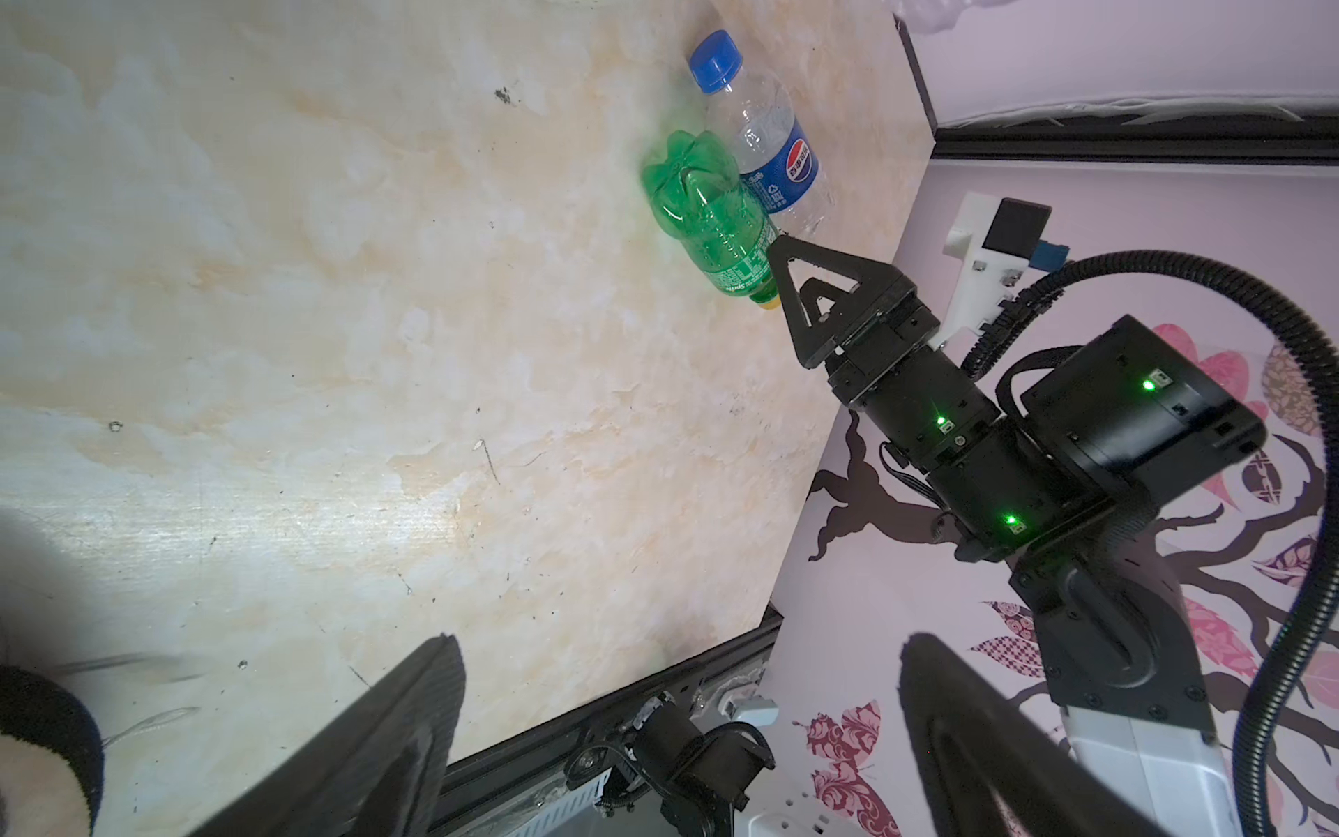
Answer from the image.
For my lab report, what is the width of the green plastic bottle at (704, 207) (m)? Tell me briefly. About 0.058 metres, judging by the image.
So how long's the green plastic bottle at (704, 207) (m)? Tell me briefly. close to 0.151 metres
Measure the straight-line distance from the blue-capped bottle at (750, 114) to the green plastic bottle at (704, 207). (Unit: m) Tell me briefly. Somewhere around 0.081 metres.
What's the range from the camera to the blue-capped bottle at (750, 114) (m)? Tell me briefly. Roughly 0.318 metres.
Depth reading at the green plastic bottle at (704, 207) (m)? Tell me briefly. About 0.292 metres from the camera.
